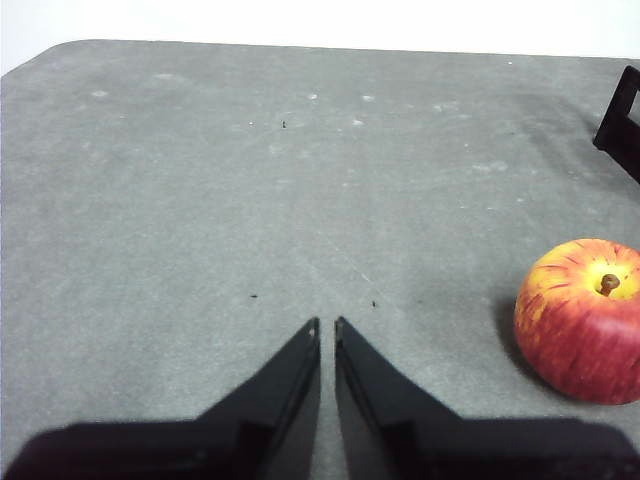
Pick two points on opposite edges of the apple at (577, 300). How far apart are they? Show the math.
Physical span ≈ 7.4 cm
Edges: (577, 240), (577, 397)
Span in pixels = 397 - 240 = 157 px
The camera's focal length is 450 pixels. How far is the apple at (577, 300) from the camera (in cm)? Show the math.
Distance from the camera = focal length × physical span / span in pixels = 450 × 7.4 / 157 = 21.2 cm
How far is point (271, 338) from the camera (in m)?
0.251
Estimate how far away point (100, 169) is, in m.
0.382
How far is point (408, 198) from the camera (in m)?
0.367
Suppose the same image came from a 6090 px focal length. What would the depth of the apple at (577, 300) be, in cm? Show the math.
Distance from the camera = focal length × physical span / span in pixels = 6090 × 7.4 / 157 = 287.0 cm
